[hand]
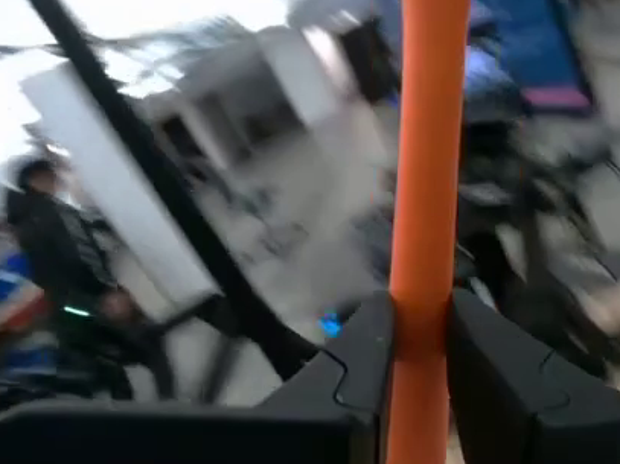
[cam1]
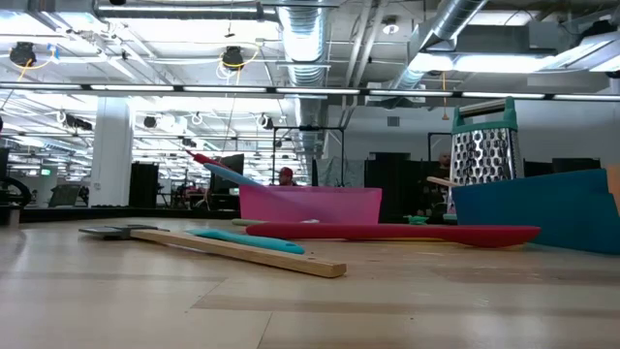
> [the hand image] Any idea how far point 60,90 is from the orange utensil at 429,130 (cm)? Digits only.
449.8
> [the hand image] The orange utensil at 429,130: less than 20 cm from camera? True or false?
true
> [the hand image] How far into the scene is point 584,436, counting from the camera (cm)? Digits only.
4.6
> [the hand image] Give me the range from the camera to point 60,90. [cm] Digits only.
401.5
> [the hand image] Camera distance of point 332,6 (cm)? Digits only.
468.7
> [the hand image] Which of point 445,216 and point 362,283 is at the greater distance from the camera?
point 362,283
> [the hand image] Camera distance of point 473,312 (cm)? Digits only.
8.8
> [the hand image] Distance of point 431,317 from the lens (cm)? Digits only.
9.5
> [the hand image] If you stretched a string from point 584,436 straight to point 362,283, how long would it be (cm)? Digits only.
108.8
